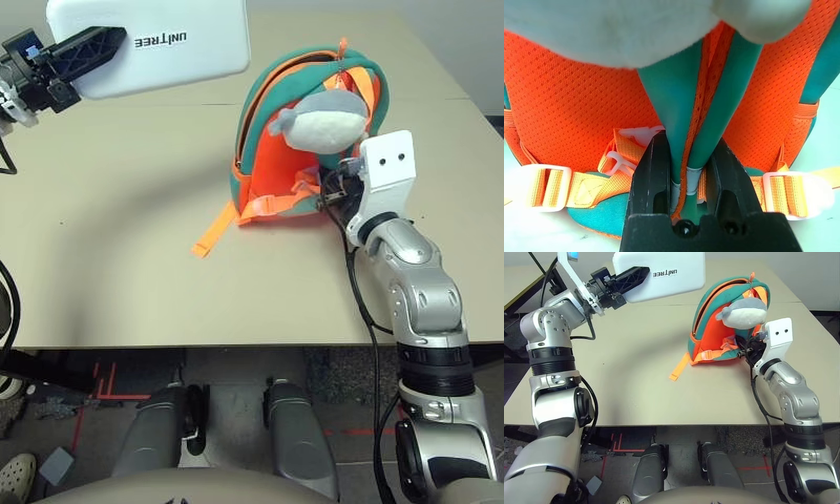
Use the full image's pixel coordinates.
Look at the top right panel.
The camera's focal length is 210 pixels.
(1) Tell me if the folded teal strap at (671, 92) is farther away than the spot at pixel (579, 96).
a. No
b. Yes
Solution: a
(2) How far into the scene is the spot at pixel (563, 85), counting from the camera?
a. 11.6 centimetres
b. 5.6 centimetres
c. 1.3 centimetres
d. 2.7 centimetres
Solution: a
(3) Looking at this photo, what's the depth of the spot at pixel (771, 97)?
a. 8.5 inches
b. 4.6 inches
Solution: b
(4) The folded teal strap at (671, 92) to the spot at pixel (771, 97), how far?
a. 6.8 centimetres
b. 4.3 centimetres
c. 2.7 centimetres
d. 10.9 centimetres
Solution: a
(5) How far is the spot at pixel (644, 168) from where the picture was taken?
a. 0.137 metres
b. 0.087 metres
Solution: b
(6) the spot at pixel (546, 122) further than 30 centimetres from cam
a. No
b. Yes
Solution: a
